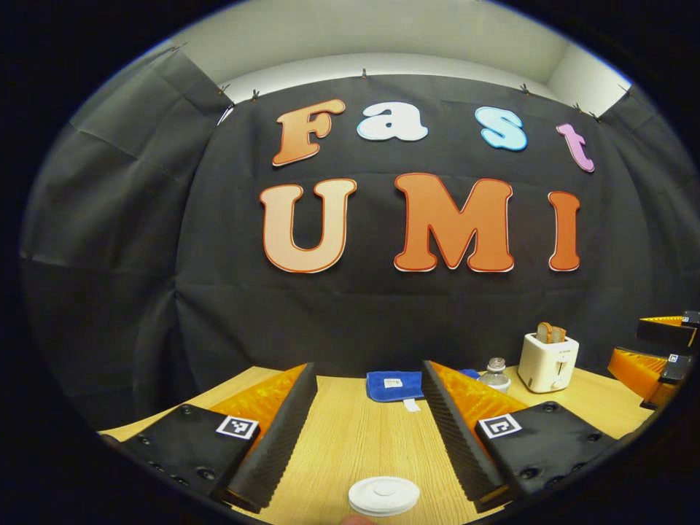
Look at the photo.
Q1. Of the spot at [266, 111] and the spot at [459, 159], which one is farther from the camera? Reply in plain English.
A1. In terms of distance to the camera, between the spot at [459, 159] and the spot at [266, 111] the larger belongs to the spot at [266, 111].

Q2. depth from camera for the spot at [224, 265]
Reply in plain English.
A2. The estimated depth of the spot at [224, 265] from the camera is 69cm.

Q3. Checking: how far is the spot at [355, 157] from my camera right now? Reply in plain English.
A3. The spot at [355, 157] lies at roughly 66cm from the camera.

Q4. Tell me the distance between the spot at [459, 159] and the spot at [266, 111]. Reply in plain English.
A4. Measured point to point, the spot at [459, 159] and the spot at [266, 111] are 79cm apart.

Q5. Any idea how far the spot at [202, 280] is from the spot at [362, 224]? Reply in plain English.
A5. The distance from the spot at [202, 280] to the spot at [362, 224] is 57cm.

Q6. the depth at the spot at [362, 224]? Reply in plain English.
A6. The range from the camera to the spot at [362, 224] is 65cm.

